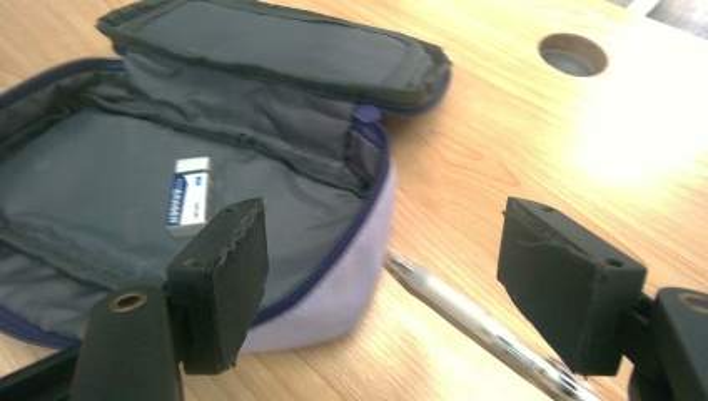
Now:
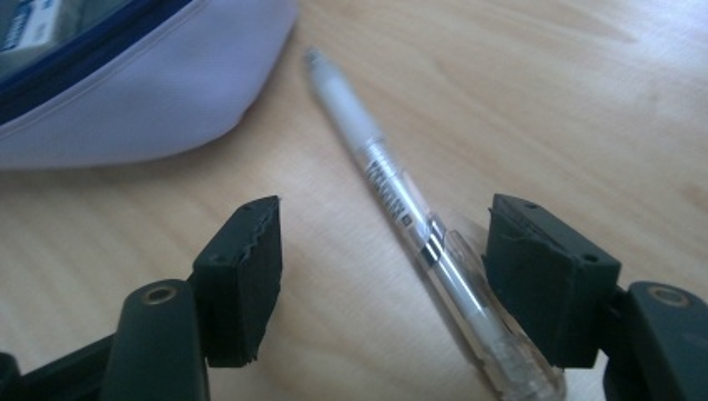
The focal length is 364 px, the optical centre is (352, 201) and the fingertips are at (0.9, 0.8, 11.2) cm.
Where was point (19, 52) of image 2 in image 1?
[180, 227]
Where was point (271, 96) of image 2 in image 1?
[375, 293]
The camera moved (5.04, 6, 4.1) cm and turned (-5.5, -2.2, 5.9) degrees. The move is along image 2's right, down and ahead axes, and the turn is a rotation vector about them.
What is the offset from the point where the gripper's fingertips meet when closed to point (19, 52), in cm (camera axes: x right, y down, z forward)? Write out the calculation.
Same point in image 1: (180, 227)
Lens distortion: small
With the camera's turn undone = (180, 227) rotated by (5.5, 2.2, -5.9) degrees = (199, 208)
Shift in x = 199 - 19 = 180 px
Pixels from centre = 199 - 352 = -153 px
Depth = (focal length * move right - pixels from centre * move ahead) / shift = (364 * 5.04 - (-153) * 4.1) / 180 = (1834.56 - (-627.3)) / 180 = 2461.86 / 180 = 13.7 cm
Right of the camera = (x - centre x) * depth / focal length = (19 - 352) * 13.7 / 364 = -12.5 cm
Down from the camera = (y - centre y) * depth / focal length = (52 - 201) * 13.7 / 364 = -5.6 cm
Offset = (right, down, depth) - fingertips = (-12.5, -5.6, 13.7) - (0.9, 0.8, 11.2) = (-13.4, -6.4, 2.5) cm
Between the fingers? no
